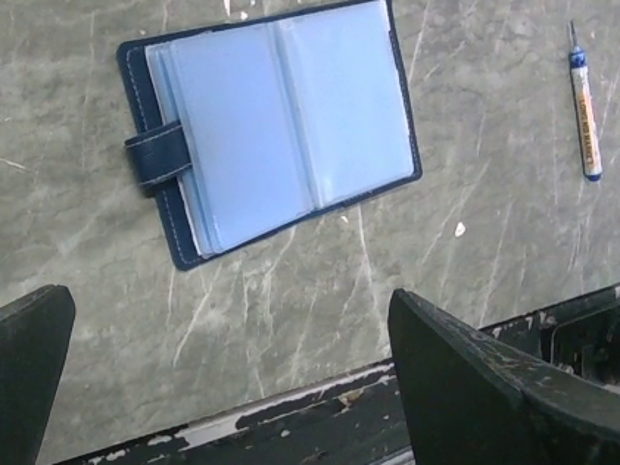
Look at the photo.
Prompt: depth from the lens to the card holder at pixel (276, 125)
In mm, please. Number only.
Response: 276

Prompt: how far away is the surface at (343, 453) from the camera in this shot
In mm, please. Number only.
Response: 341

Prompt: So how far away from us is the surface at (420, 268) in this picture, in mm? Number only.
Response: 371

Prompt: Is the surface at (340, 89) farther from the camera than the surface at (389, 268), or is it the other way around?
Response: surface at (389, 268)

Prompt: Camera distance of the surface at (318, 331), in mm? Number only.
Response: 322

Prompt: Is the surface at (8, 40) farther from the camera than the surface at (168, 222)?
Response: no

